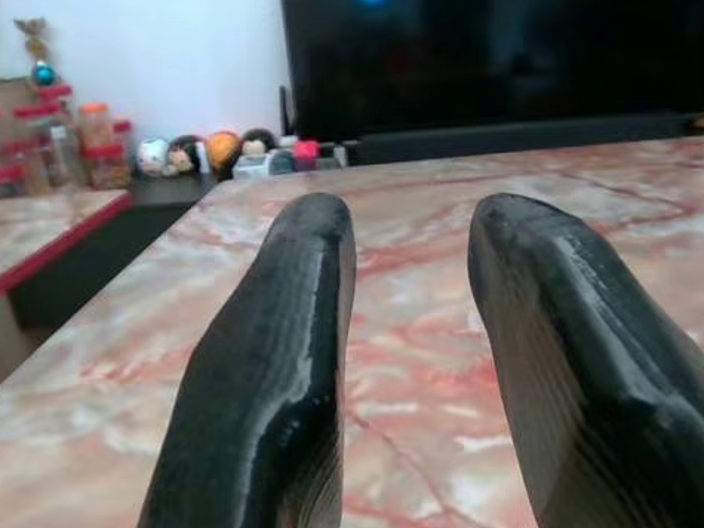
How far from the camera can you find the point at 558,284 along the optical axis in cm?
6.9

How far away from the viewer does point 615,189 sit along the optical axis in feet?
2.23

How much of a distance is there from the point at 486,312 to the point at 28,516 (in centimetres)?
29.4

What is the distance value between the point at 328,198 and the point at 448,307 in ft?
1.18

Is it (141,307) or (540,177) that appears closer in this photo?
(141,307)

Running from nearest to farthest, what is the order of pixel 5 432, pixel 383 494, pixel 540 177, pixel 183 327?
pixel 383 494 → pixel 5 432 → pixel 183 327 → pixel 540 177

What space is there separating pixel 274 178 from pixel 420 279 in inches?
18.70

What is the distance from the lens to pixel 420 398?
34.7 cm

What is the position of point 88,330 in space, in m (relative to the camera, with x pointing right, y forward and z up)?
(-0.218, 0.489, -0.054)

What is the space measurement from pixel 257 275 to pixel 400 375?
1.004ft

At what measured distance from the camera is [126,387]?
39.7 cm

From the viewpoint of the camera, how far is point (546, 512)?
0.08 meters

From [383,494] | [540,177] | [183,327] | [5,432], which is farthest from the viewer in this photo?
[540,177]

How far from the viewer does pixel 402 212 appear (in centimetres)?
68.2

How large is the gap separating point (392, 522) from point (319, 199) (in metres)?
0.21

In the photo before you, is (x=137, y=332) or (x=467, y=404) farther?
(x=137, y=332)

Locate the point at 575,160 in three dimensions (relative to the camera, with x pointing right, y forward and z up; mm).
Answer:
(307, 831, 142)

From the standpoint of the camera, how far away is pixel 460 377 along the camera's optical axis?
36.2cm

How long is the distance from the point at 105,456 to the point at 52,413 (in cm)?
7.4

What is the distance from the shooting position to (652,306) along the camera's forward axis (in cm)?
6.8

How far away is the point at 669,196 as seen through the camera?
0.64 meters

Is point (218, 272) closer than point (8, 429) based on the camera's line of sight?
No

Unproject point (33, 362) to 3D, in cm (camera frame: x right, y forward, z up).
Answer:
(-24.4, 45.0, -7.5)
